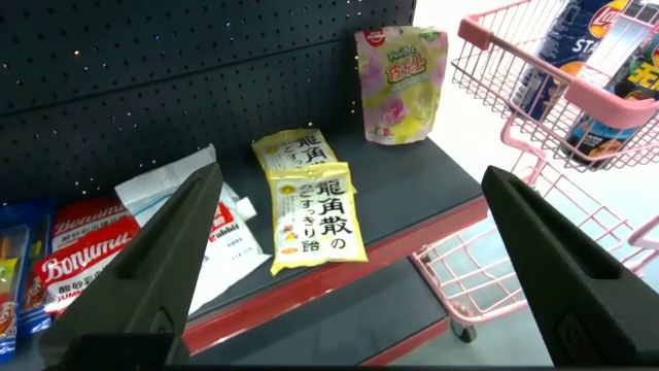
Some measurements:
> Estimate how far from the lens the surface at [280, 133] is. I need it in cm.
64.4 cm.
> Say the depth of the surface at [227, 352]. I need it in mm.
756 mm.
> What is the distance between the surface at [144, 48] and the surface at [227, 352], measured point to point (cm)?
63.0 cm.
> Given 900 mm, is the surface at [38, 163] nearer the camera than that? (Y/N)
Y.
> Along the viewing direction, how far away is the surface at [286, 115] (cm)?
63.2 cm.
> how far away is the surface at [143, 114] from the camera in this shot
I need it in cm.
51.5 cm.
